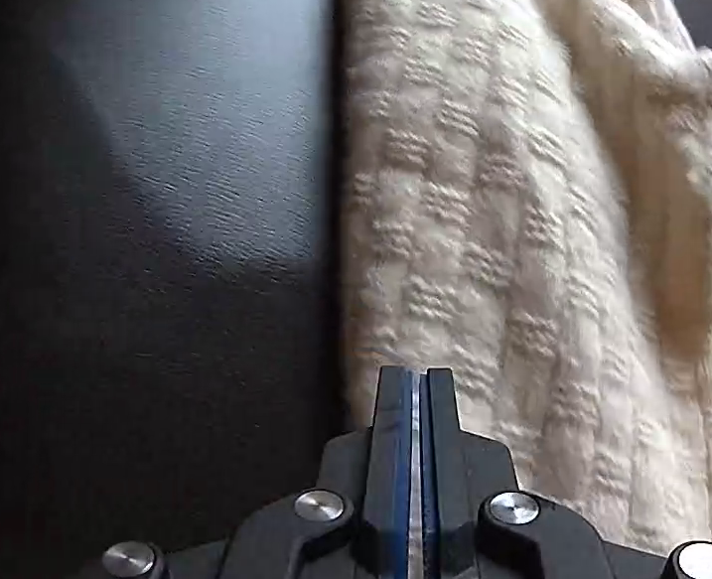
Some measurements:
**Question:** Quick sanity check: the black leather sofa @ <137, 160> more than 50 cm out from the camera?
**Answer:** no

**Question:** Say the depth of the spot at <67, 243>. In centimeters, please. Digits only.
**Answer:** 18.3

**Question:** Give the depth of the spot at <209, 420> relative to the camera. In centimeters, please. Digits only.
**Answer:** 18.6

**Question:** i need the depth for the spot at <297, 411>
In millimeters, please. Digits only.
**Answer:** 199

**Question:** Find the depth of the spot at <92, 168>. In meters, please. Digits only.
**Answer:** 0.194

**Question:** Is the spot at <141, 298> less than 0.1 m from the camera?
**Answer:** no

